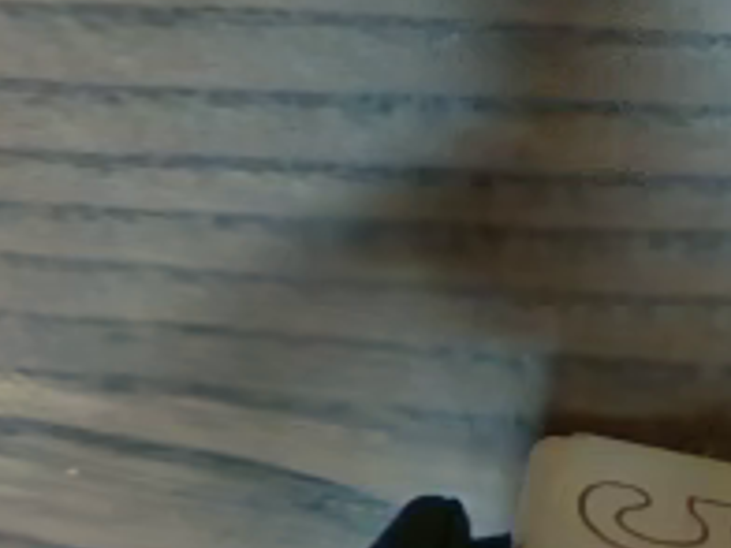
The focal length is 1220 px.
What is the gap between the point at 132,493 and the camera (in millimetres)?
142

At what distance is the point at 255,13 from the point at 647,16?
0.131 ft

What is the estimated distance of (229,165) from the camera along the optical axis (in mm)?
131

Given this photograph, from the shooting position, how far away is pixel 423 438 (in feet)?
0.44

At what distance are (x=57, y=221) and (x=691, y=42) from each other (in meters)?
0.07

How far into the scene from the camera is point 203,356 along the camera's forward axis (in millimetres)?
137

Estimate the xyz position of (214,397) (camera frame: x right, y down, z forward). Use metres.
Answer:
(-0.015, 0.013, 0.138)

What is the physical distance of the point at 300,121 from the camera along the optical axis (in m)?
0.13

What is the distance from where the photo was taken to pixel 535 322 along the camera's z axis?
0.422ft

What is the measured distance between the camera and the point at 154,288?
13.6 centimetres

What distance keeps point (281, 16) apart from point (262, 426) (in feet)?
0.14

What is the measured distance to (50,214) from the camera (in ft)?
0.45

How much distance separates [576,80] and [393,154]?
2.0 cm

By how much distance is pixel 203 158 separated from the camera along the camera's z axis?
132 mm

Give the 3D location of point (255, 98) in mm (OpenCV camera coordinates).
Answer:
(-11, -18, 129)

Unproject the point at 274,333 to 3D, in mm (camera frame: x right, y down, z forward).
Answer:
(-9, 6, 135)

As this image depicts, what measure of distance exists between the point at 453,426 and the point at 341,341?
1.5 cm
